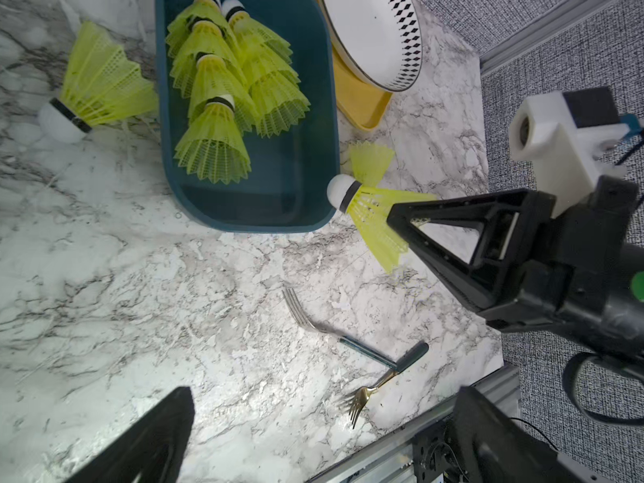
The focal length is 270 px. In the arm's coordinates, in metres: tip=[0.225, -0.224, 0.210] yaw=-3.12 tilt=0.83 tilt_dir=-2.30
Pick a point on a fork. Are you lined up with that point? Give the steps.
Fork: pixel (358, 398)
Where the gripper would land if it went straight down: (191, 323)
Gap right in the image ≈ 0.207 m
Gap up in the image ≈ -0.110 m
Image right, in the arm's axes = (cos(yaw), sin(yaw)) = (cos(-3.12), sin(-3.12)) = (-1.000, -0.022)
Image up, in the arm's axes = (-sin(yaw), cos(yaw)) = (0.022, -1.000)
Move = gap right * image right + gap up * image up = 0.207 * (-1.000, -0.022) + (-0.110) * (0.022, -1.000) = (-0.209, 0.105) m
New position = tip + move = (0.225, -0.224) + (-0.209, 0.105) = (0.016, -0.119) m
Distance to move = sqrt((-0.209)^2 + 0.105^2) = 0.234 m
Lined up (within 0.02 m)? 0.234 >= 0.02, so no
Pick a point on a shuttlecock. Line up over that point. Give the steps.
Shuttlecock: pixel (106, 94)
Where the gripper would land if it went straight down: (191, 323)
Gap right in the image ≈ -0.072 m
Gap up in the image ≈ 0.166 m
Image right, in the arm's axes = (cos(yaw), sin(yaw)) = (cos(-3.12), sin(-3.12)) = (-1.000, -0.022)
Image up, in the arm's axes = (-sin(yaw), cos(yaw)) = (0.022, -1.000)
Move = gap right * image right + gap up * image up = -0.072 * (-1.000, -0.022) + 0.166 * (0.022, -1.000) = (0.076, -0.164) m
New position = tip + move = (0.225, -0.224) + (0.076, -0.164) = (0.301, -0.388) m
Distance to move = sqrt(0.076^2 + (-0.164)^2) = 0.181 m
Lined up before moving (within 0.02 m)? 0.181 >= 0.02, so no
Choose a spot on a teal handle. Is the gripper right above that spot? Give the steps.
Teal handle: pixel (420, 349)
Where the gripper would land if it went straight down: (191, 323)
Gap right in the image ≈ 0.339 m
Gap up in the image ≈ -0.070 m
Image right, in the arm's axes = (cos(yaw), sin(yaw)) = (cos(-3.12), sin(-3.12)) = (-1.000, -0.022)
Image up, in the arm's axes = (-sin(yaw), cos(yaw)) = (0.022, -1.000)
Move = gap right * image right + gap up * image up = 0.339 * (-1.000, -0.022) + (-0.070) * (0.022, -1.000) = (-0.341, 0.063) m
New position = tip + move = (0.225, -0.224) + (-0.341, 0.063) = (-0.116, -0.161) m
Distance to move = sqrt((-0.341)^2 + 0.063^2) = 0.347 m
Lined up (within 0.02 m)? 0.347 >= 0.02, so no
